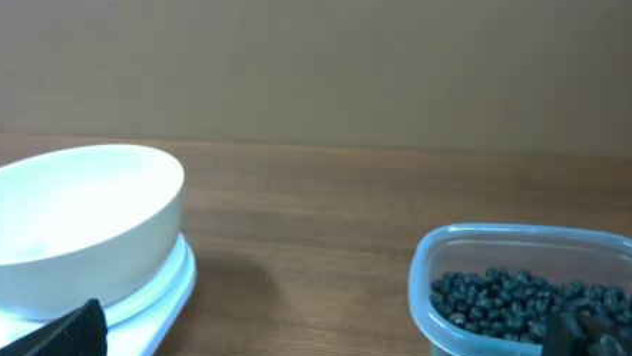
Suppose the planner mirrors the frame horizontally. Which side, right or left, holds the white scale at column 141, row 315?
1. right
2. left
Answer:
1
Of right or left, which half of the picture lacks the white bowl at column 48, row 236?
1. left
2. right
Answer:
2
